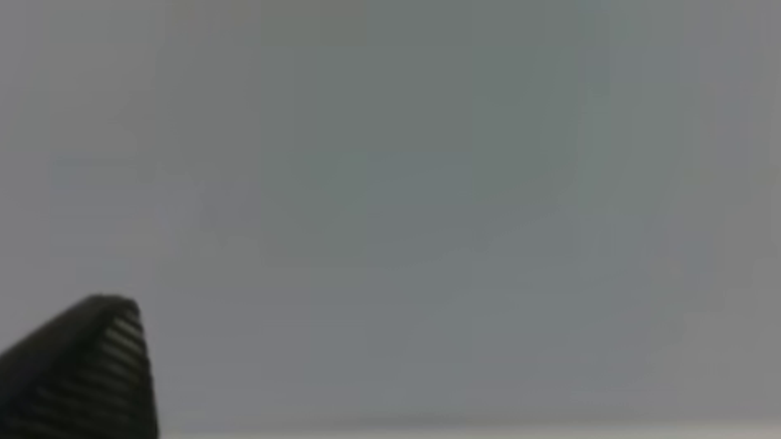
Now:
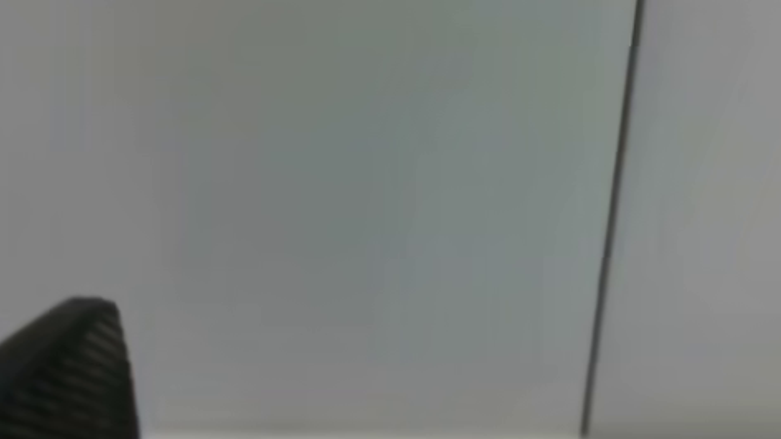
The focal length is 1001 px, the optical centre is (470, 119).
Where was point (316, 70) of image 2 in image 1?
out of view
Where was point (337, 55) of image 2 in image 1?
out of view
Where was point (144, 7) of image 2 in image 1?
out of view
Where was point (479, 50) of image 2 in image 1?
out of view
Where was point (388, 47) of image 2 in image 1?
out of view
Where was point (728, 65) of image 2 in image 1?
out of view
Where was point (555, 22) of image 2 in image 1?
out of view
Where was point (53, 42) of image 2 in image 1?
out of view
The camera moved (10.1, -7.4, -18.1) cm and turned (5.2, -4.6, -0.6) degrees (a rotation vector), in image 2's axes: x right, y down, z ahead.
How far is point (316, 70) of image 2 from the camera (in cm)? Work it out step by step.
Match in image 1: out of view, so can't triangulate
Depth ≈ 48.1 cm
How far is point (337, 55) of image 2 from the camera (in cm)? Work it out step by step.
Match in image 1: out of view, so can't triangulate
Depth ≈ 47.9 cm
